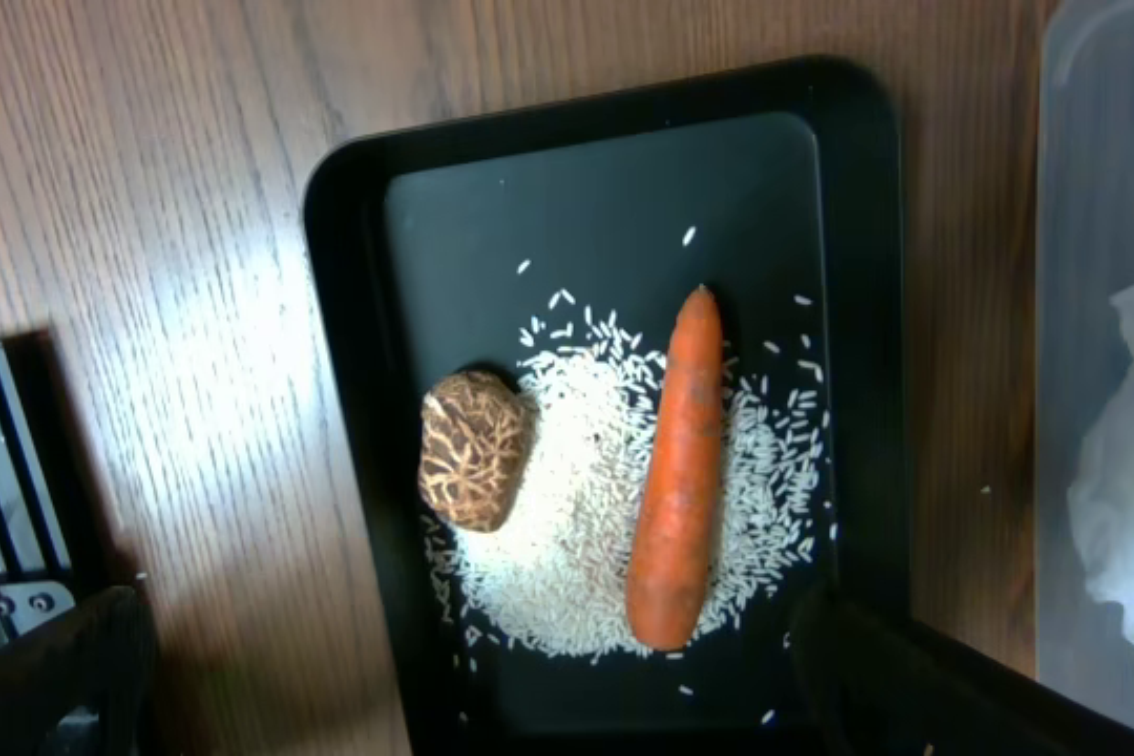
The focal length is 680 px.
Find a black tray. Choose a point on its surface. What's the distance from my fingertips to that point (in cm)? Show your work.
Where the fingertips would meet: pixel (466, 621), depth ≈ 9.5 cm
Black tray: pixel (746, 154), depth ≈ 23.7 cm
Ahead = object depth - fingertip depth = 23.7 - 9.5 = 14.2 cm
Right of the fingertips ≈ 9.6 cm
Down from the fingertips ≈ -11.3 cm
Distance = √(ahead² + right² + down²) = √(14.2² + 9.6² + (-11.3)²) = 20.5 cm
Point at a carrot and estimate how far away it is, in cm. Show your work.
Position in the image: (670, 547)
Edges: (658, 647), (709, 289)
Apparent size = √((709 - 658)² + (647 - 289)²) = 362 px
Actual size ≈ 13.5 cm
Distance from the camera = focal length · actual size / apparent size = 680 · 13.5 / 362 = 25.4 cm
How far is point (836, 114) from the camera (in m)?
0.22
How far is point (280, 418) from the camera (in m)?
0.29
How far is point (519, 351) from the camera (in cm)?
26.4
